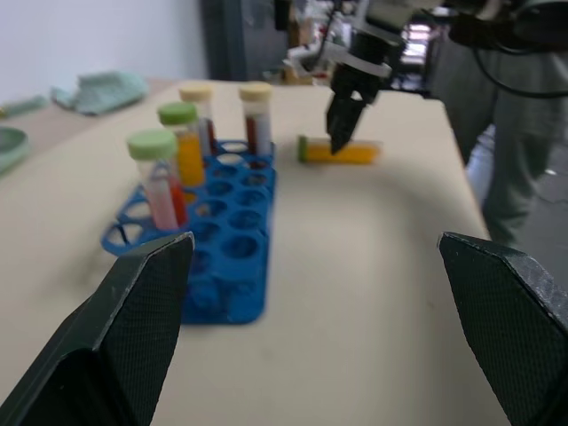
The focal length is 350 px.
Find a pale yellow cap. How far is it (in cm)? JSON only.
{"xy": [251, 92], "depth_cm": 35.6}
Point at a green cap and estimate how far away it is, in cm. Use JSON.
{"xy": [148, 144], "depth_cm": 24.0}
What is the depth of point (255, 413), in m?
0.199
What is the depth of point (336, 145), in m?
0.436
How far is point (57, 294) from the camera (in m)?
0.278
